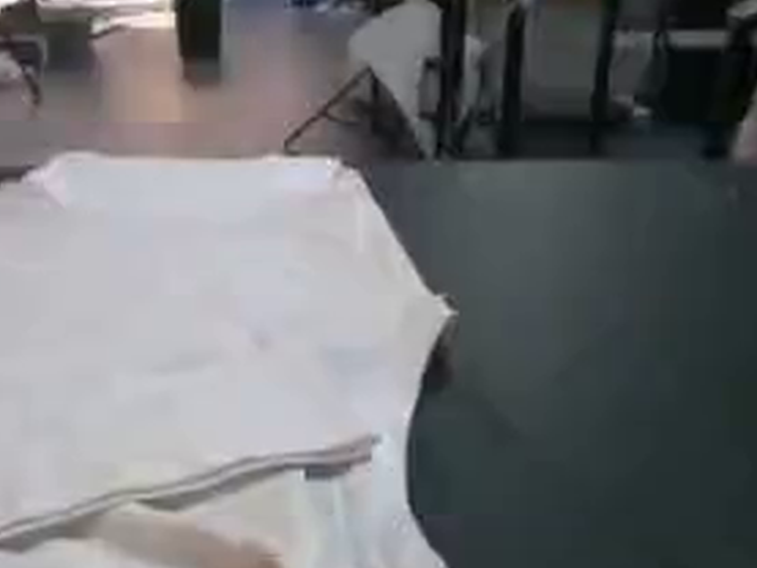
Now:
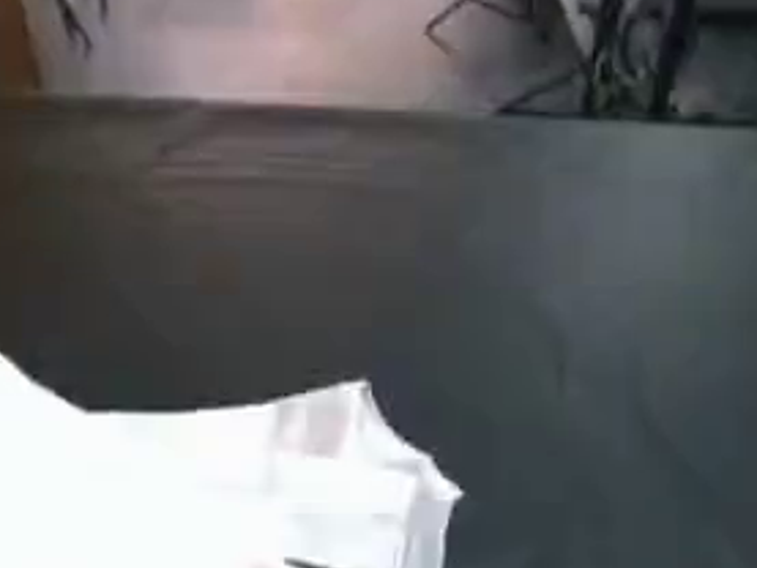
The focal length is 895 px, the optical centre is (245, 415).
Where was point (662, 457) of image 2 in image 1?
[503, 440]
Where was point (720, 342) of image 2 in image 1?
[551, 336]
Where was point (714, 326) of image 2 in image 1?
[545, 323]
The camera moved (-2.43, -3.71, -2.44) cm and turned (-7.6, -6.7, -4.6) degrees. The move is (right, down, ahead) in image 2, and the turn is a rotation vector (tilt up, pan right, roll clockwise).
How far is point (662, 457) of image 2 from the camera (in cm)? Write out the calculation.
In image 1: (503, 440)
Lens distortion: small
Without the rotation = (503, 440) rotated by (7.6, 6.7, 4.6) degrees = (624, 345)
Disparity in y = 345 − 457 = -112 px
Pixels from centre = 345 − 415 = -70 px
Depth = (focal length × move down − pixels from centre × move ahead) ÷ disparity = (895 × (-3.71) − (-70) × (-2.44)) ÷ (-112) = (-3320.45 − 170.8) ÷ (-112) = -3491.25 ÷ (-112) = 31.2 cm
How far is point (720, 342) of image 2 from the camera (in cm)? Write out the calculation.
In image 1: (551, 336)
Lens distortion: small
Without the rotation = (551, 336) rotated by (7.6, 6.7, 4.6) degrees = (692, 238)
Disparity in y = 238 − 342 = -104 px
Pixels from centre = 238 − 415 = -177 px
Depth = (focal length × move down − pixels from centre × move ahead) ÷ disparity = (895 × (-3.71) − (-177) × (-2.44)) ÷ (-104) = (-3320.45 − 431.88) ÷ (-104) = -3752.33 ÷ (-104) = 36.1 cm
